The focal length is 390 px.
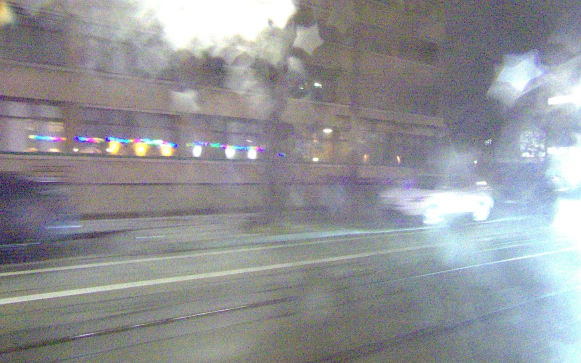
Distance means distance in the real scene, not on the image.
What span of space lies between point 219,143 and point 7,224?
17872 millimetres

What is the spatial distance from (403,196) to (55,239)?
9.68 m

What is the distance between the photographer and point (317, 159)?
28.2 meters

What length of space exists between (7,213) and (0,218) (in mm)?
136

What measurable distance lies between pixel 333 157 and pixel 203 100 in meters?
10.5

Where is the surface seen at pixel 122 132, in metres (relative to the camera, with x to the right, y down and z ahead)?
(-9.13, -2.58, 20.78)

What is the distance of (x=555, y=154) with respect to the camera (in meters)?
42.9

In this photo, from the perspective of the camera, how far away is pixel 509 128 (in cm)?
4376

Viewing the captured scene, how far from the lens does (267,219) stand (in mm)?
10093

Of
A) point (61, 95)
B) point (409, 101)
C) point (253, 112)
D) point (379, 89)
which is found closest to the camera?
point (61, 95)

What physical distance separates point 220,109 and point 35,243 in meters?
17.6

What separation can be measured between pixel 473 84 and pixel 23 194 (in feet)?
54.3

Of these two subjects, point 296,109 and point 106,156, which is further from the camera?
point 296,109

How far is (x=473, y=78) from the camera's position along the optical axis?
15.7 metres

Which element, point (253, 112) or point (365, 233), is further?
point (253, 112)

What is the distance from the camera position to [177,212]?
12791 mm

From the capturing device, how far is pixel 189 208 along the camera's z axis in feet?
43.4

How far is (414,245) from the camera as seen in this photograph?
8.50 meters

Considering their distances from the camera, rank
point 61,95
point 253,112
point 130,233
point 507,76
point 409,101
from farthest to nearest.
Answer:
point 409,101 > point 253,112 > point 61,95 > point 507,76 > point 130,233

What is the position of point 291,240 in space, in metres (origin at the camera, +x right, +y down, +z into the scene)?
(0.01, 1.34, 9.31)

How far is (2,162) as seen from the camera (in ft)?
56.8

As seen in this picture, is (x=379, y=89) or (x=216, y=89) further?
(x=379, y=89)

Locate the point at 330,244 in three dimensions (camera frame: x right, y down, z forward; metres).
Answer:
(0.88, 1.35, 8.99)
